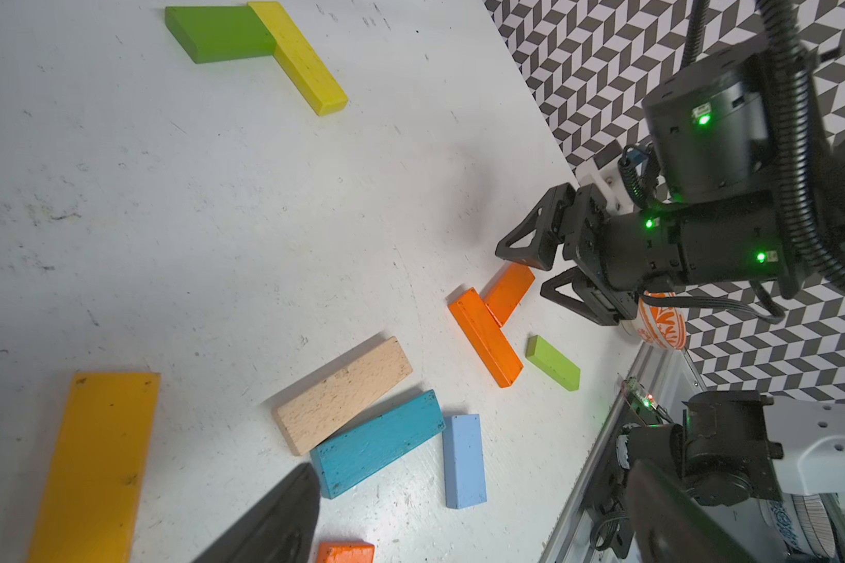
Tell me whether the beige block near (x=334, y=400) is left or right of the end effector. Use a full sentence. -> From the hand's current position, the beige block near (x=334, y=400) is to the left.
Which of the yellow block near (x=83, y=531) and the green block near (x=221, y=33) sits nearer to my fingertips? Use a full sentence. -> Of the two candidates, the yellow block near (x=83, y=531) and the green block near (x=221, y=33), the one nearest the TCP is the yellow block.
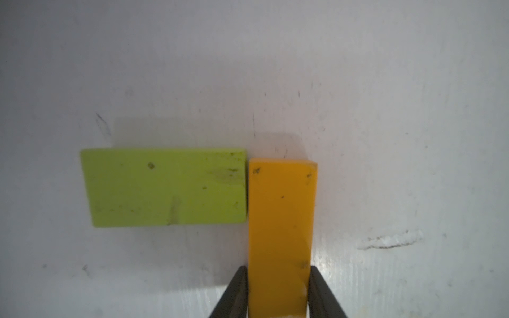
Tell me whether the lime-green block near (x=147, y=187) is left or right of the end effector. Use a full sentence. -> From the hand's current position, the lime-green block near (x=147, y=187) is to the left.
